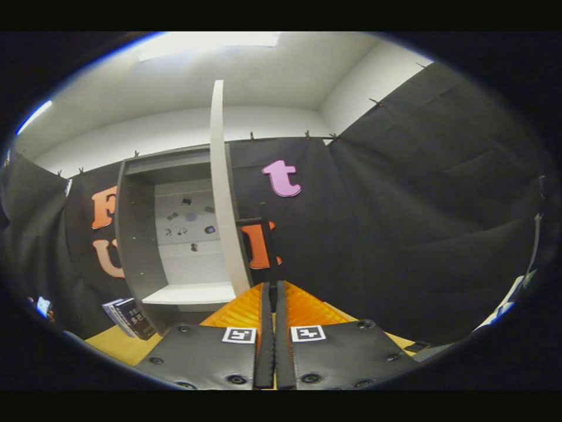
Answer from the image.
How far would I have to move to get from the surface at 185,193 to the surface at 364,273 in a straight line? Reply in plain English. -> distance from the surface at 185,193 to the surface at 364,273 is roughly 44.3 inches
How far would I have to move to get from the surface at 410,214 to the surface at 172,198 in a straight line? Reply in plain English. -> distance from the surface at 410,214 to the surface at 172,198 is roughly 45.5 inches
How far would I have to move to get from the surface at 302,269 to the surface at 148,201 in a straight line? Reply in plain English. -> distance from the surface at 302,269 to the surface at 148,201 is roughly 34.7 inches
